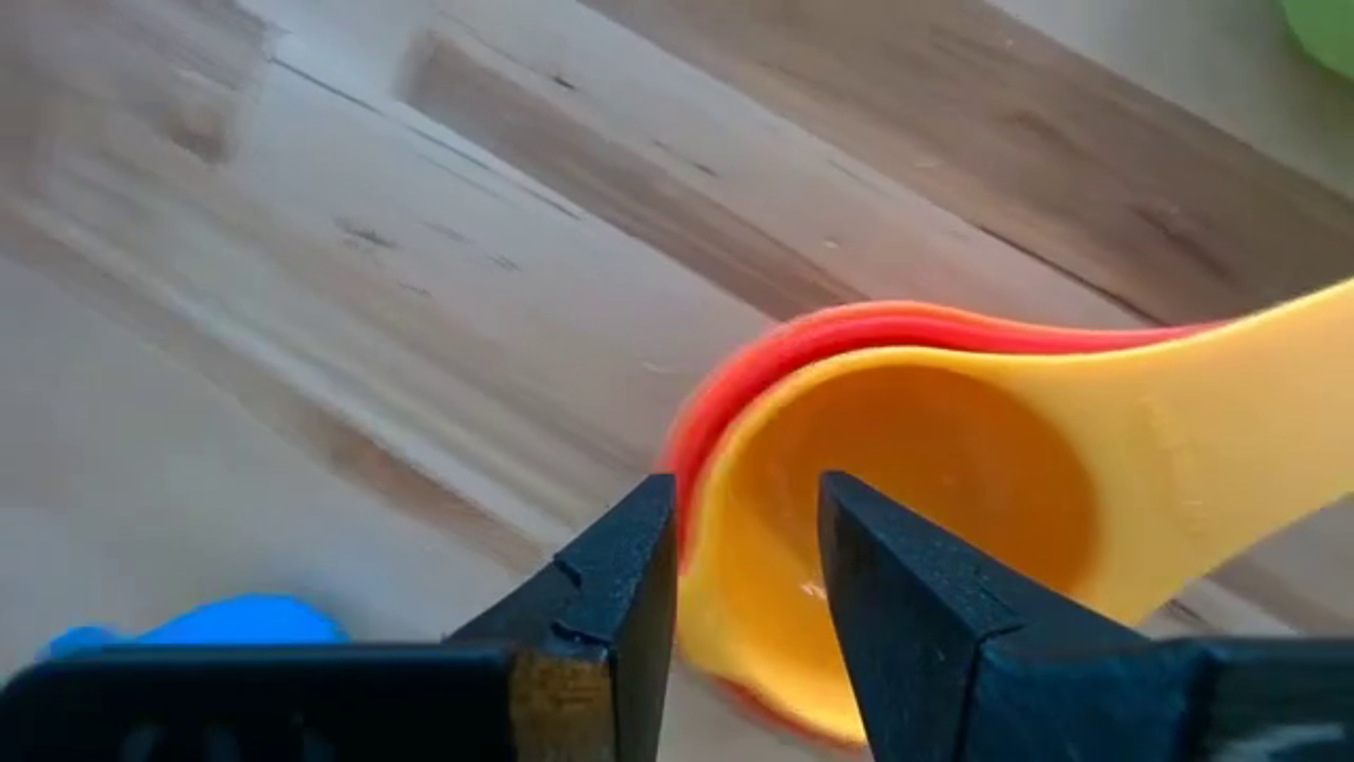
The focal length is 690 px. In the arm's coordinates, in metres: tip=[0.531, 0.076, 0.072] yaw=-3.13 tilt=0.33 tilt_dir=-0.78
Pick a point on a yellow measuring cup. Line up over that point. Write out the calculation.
Yellow measuring cup: at (1111, 464)
Going straight down, the gripper lands at: (775, 464)
Gap right in the image: about 0.056 m
Gap up in the image: about 0.004 m
Image right, in the arm's axes = (cos(yaw), sin(yaw)) = (cos(-3.13), sin(-3.13)) = (-1.000, -0.012)
Image up, in the arm's axes = (-sin(yaw), cos(yaw)) = (0.012, -1.000)
Move = gap right * image right + gap up * image up = 0.056 * (-1.000, -0.012) + 0.004 * (0.012, -1.000) = (-0.056, -0.005) m
Goal = tip + move = (0.531, 0.076) + (-0.056, -0.005) = (0.475, 0.071) m
Length of the move = sqrt((-0.056)^2 + (-0.005)^2) = 0.056 m
Lined up already (within 0.02 m)? 0.056 >= 0.02, so no
